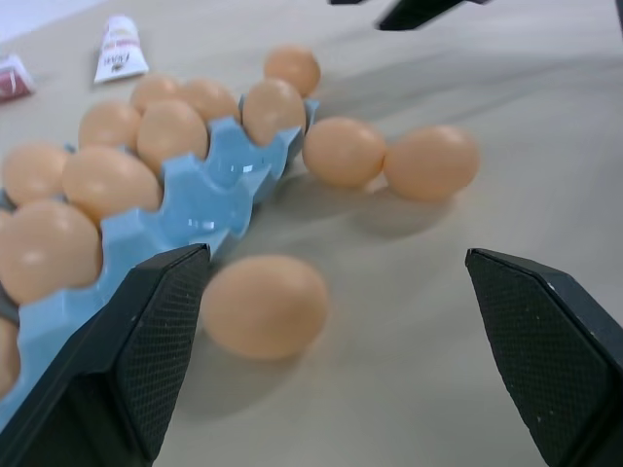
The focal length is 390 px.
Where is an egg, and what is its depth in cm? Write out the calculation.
Pixel: (265, 305)
Endpoints: (264, 256), (264, 359)
Size in pixels = 359 - 256 = 103 px
True size ≈ 3.8 cm
Depth = focal length * true size / size in pixels = 390 * 3.8 / 103 = 14.4 cm
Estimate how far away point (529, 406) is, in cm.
7.5
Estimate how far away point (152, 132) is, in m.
0.215
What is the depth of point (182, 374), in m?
0.082
